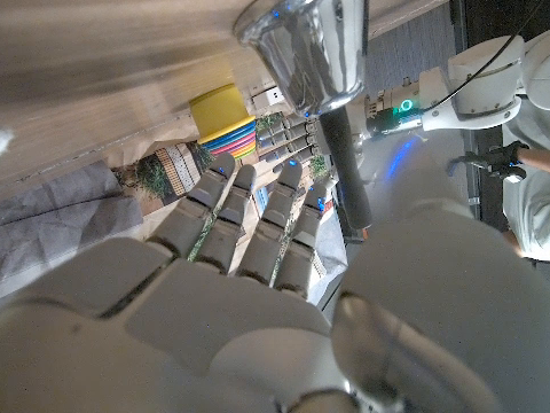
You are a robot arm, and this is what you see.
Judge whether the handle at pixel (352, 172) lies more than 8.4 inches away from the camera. Nope.
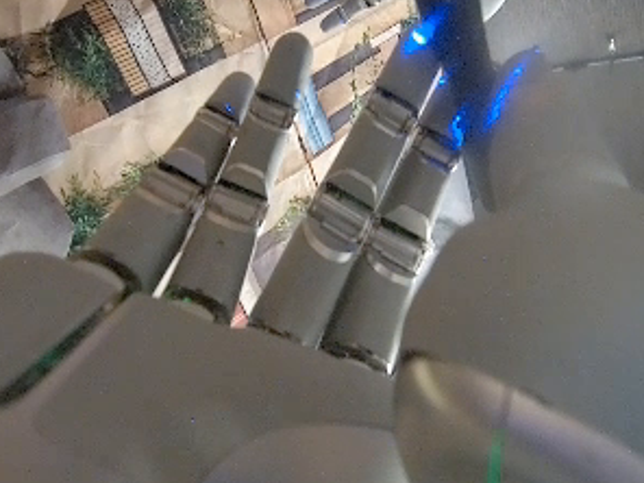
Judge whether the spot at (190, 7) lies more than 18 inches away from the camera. Yep.
